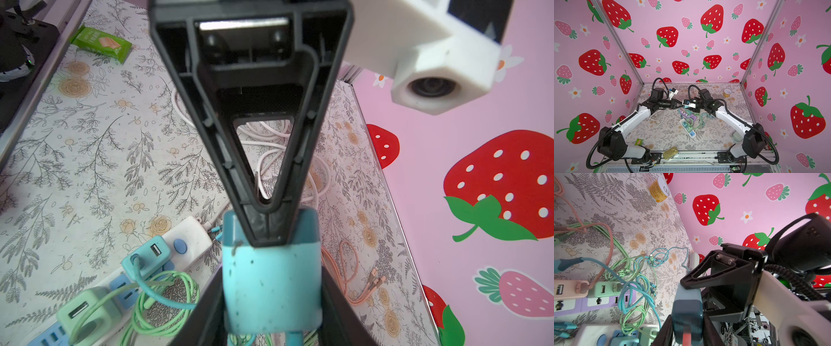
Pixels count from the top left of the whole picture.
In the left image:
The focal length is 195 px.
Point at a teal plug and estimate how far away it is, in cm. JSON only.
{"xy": [271, 284], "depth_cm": 7.5}
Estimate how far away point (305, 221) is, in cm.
8.0
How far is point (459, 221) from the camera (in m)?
0.42
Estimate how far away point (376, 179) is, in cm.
53.3
